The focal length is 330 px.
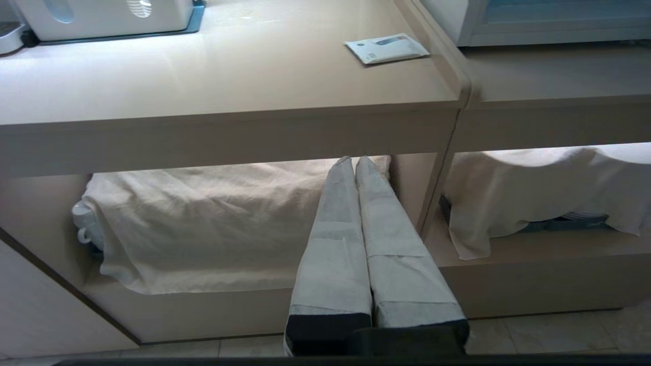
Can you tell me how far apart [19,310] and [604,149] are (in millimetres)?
1450

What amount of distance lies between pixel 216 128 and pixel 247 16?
366 mm

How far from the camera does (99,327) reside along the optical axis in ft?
2.997

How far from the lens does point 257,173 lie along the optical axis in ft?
2.600

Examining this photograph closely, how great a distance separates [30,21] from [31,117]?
0.934ft

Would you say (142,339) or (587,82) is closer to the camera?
(587,82)

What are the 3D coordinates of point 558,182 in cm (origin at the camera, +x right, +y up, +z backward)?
(54.5, 0.9, -76.5)

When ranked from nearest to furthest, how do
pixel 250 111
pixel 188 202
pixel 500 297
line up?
1. pixel 250 111
2. pixel 188 202
3. pixel 500 297

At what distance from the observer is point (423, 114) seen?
1.572 ft

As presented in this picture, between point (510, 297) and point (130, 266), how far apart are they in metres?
1.059

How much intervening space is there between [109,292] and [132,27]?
2.033 ft

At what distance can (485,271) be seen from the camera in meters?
0.857

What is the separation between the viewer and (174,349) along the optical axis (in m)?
1.068

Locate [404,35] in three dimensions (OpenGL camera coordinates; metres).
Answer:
(0.146, 0.280, -0.610)

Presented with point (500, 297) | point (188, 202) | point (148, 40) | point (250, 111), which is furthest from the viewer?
point (500, 297)

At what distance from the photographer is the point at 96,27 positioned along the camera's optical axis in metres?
0.621

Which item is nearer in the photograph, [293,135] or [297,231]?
[293,135]

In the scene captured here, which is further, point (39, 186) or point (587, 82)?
point (39, 186)

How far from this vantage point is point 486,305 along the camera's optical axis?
102.5cm

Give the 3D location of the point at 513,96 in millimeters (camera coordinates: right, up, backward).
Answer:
(271, 130, -473)

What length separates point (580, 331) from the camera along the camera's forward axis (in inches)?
42.85

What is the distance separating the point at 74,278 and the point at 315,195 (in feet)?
2.002

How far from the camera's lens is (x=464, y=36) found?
0.538m
